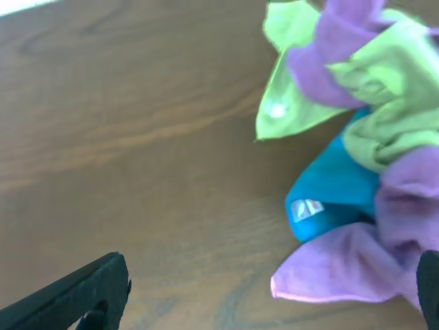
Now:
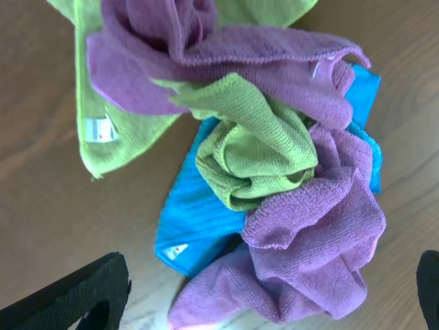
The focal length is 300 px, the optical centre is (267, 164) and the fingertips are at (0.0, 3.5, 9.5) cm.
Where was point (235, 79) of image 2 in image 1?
[410, 24]
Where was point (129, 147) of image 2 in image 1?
[290, 124]
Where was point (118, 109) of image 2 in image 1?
[294, 93]
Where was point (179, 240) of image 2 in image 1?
[313, 197]
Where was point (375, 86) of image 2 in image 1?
out of view
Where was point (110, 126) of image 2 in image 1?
[282, 108]
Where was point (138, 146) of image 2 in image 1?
[296, 126]
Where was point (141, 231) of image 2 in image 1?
[275, 193]
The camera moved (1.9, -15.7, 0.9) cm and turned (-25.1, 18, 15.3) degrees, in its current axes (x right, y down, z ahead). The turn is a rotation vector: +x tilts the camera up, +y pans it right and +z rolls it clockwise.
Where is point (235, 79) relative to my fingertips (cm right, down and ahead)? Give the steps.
Same point in image 1: (410, 24)
Lens distortion: small
With the camera's turn undone = (410, 24) rotated by (25.1, -18, -15.3) degrees = (267, -202)
Disparity in y = -202 - 79 = -281 px
Pixels from centre = -202 - 164 = -366 px
Depth = (focal length × move down - pixels from centre × move ahead) / disparity = (300 × (-15.7) - (-366) × 0.9) / (-281) = (-4710 - (-329.4)) / (-281) = -4380.6 / (-281) = 15.6 cm
Right of the camera = (x - centre x) × depth / focal length = (235 - 267) × 15.6 / 300 = -1.7 cm
Down from the camera = (y - centre y) × depth / focal length = (79 - 164) × 15.6 / 300 = -4.4 cm
From the fingertips = (right, down, depth) - fingertips = (-1.7, -4.4, 15.6) - (0.0, 3.5, 9.5) = (-1.7, -7.9, 6.1) cm
Would the fingertips close on that exact spot? no
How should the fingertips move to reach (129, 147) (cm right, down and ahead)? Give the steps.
Same point in image 1: (290, 124)
Lens distortion: small
With the camera's turn undone = (290, 124) rotated by (25.1, -18, -15.3) degrees = (154, -24)
Disparity in y = -24 - 147 = -171 px
Pixels from centre = -24 - 164 = -188 px
Depth = (focal length × move down - pixels from centre × move ahead) / disparity = (300 × (-15.7) - (-188) × 0.9) / (-171) = (-4710 - (-169.2)) / (-171) = -4540.8 / (-171) = 26.6 cm
Right of the camera = (x - centre x) × depth / focal length = (129 - 267) × 26.6 / 300 = -12.2 cm
Down from the camera = (y - centre y) × depth / focal length = (147 - 164) × 26.6 / 300 = -1.5 cm
From the fingertips = (right, down, depth) - fingertips = (-12.2, -1.5, 26.6) - (0.0, 3.5, 9.5) = (-12.2, -5.0, 17.1) cm
Would the fingertips close on that exact spot? no
